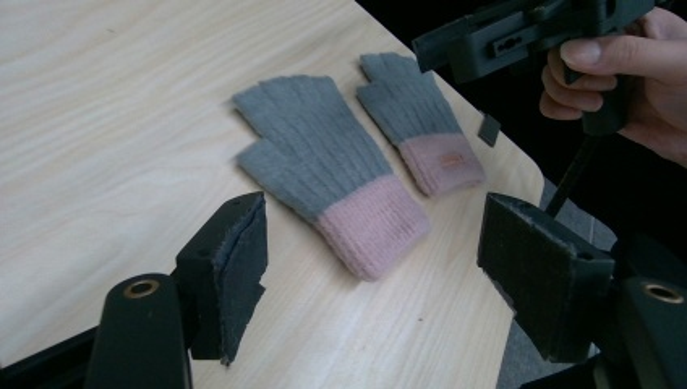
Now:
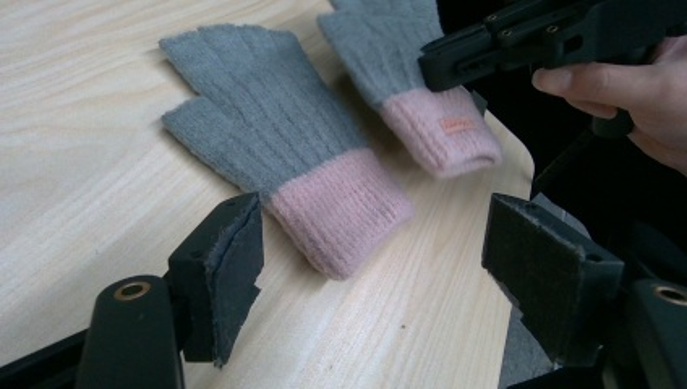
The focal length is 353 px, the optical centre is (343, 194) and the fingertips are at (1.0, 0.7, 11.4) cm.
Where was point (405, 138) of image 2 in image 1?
[413, 172]
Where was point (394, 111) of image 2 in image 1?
[405, 152]
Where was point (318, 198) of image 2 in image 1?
[354, 218]
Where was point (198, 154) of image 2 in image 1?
[263, 185]
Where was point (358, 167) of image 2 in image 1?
[385, 191]
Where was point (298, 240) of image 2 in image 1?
[340, 251]
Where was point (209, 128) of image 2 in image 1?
[271, 164]
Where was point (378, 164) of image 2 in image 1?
[401, 188]
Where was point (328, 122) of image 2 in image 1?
[360, 154]
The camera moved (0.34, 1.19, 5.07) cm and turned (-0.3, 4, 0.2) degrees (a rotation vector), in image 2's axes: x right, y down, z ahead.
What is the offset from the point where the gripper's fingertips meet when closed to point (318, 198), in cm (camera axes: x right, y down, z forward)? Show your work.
Same point in image 1: (354, 218)
Lens distortion: small
With the camera's turn undone = (354, 218) rotated by (0.3, -4, -0.2) degrees = (329, 216)
Parallax in y = 216 - 198 = 18 px
Pixels from centre = 216 - 194 = 22 px
Depth = (focal length * move down - pixels from centre * move ahead) / parallax = (353 * 1.19 - 22 * 5.07) / 18 = (420.07 - 111.54) / 18 = 308.53 / 18 = 17.1 cm
Right of the camera = (x - centre x) * depth / focal length = (318 - 343) * 17.1 / 353 = -1.2 cm
Down from the camera = (y - centre y) * depth / focal length = (198 - 194) * 17.1 / 353 = 0.2 cm
From the fingertips = (right, down, depth) - fingertips = (-1.2, 0.2, 17.1) - (1.0, 0.7, 11.4) = (-2.2, -0.5, 5.7) cm
Between the fingers? no
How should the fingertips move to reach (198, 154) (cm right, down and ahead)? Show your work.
Same point in image 1: (263, 185)
Lens distortion: small
With the camera's turn undone = (263, 185) rotated by (0.3, -4, -0.2) degrees = (237, 183)
Parallax in x = 237 - 198 = 39 px
Pixels from centre = 237 - 343 = -106 px
Depth = (focal length * move right - pixels from centre * move ahead) / parallax = (353 * 0.34 - (-106) * 5.07) / 39 = (120.02 - (-537.42)) / 39 = 657.44 / 39 = 16.9 cm
Right of the camera = (x - centre x) * depth / focal length = (198 - 343) * 16.9 / 353 = -6.9 cm
Down from the camera = (y - centre y) * depth / focal length = (154 - 194) * 16.9 / 353 = -1.9 cm
From the fingertips = (right, down, depth) - fingertips = (-6.9, -1.9, 16.9) - (1.0, 0.7, 11.4) = (-7.9, -2.6, 5.5) cm
Between the fingers? no
